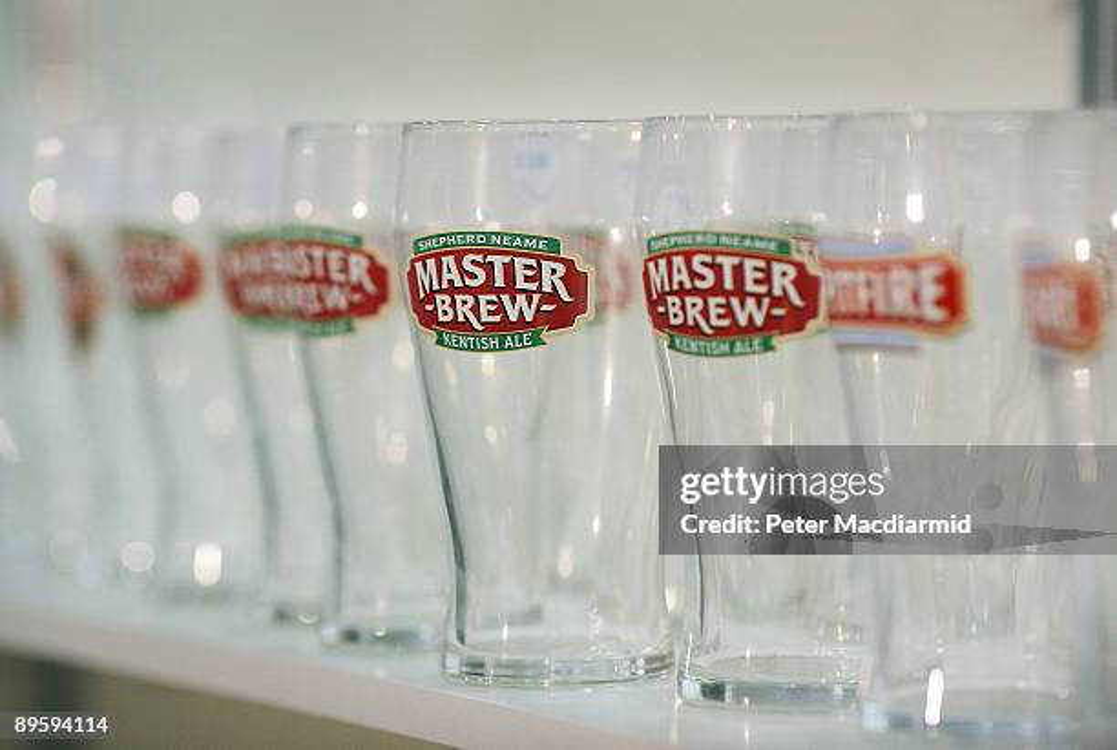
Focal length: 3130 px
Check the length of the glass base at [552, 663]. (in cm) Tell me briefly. Looks like 6.5 centimetres.
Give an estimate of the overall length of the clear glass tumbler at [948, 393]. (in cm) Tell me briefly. Roughly 15.7 centimetres.
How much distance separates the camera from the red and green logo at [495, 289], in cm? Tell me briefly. Somewhere near 85.7 centimetres.
